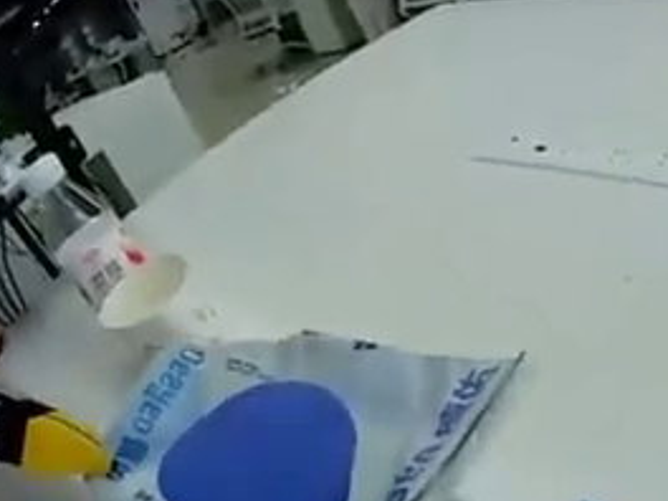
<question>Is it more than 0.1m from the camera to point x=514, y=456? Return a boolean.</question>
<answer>true</answer>
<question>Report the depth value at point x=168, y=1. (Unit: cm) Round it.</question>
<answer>The estimated depth of point x=168, y=1 from the camera is 478cm.</answer>
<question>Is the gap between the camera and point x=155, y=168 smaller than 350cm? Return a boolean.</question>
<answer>true</answer>
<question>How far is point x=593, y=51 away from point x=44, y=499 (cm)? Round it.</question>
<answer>Straight-line distance, point x=593, y=51 to point x=44, y=499: 71cm.</answer>
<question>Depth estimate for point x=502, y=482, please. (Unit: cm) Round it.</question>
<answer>Measured from the camera, point x=502, y=482 is 21cm away.</answer>
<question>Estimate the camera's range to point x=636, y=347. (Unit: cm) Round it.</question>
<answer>Point x=636, y=347 appears at a camera distance of 23cm.</answer>
